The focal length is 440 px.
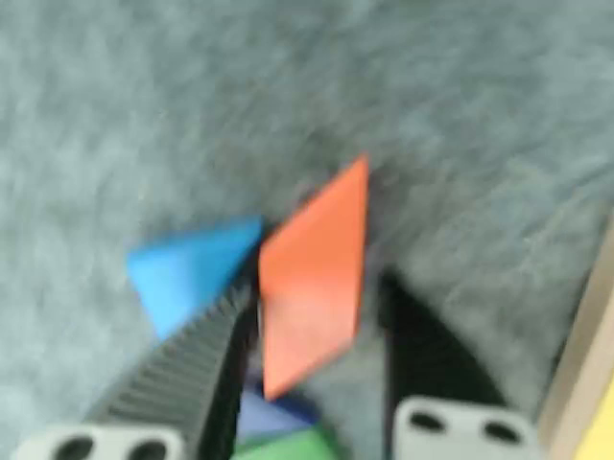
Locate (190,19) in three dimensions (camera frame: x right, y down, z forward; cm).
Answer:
(-2.1, -4.1, 8.8)

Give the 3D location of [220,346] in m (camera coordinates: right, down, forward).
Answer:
(-0.016, 0.025, 0.091)

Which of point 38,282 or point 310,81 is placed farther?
point 38,282

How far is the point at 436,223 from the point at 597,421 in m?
0.081

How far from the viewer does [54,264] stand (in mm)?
113

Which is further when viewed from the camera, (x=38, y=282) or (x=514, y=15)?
(x=38, y=282)

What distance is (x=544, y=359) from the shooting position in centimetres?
13.0

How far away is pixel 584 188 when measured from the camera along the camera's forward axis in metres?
0.104

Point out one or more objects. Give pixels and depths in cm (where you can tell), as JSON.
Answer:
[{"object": "light blue triangle", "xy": [187, 273], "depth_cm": 10.4}, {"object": "orange parallelogram", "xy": [312, 278]}]

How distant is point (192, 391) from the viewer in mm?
81

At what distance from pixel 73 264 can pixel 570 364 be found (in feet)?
0.453

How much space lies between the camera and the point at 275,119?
0.316 feet

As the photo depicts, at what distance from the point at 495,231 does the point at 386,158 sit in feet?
0.113

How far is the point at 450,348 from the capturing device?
92mm

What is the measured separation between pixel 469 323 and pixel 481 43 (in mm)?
74

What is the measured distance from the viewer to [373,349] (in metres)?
0.127

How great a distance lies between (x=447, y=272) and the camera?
4.52 inches
